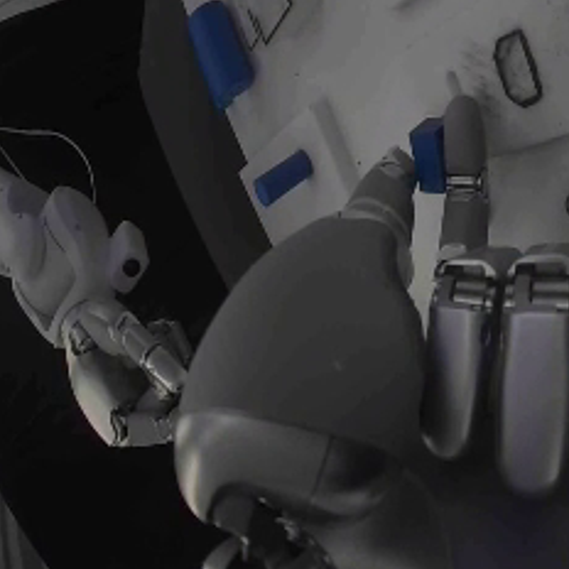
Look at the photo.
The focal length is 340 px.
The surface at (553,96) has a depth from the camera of 8 cm.
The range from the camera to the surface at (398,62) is 12 cm.
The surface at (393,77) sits 14 cm from the camera.
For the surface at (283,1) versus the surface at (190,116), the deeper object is the surface at (190,116).
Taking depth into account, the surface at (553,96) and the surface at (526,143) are 2 cm apart.
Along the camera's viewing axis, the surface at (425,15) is 11 cm out.
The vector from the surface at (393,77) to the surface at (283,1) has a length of 7 cm.
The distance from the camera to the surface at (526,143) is 9 cm.
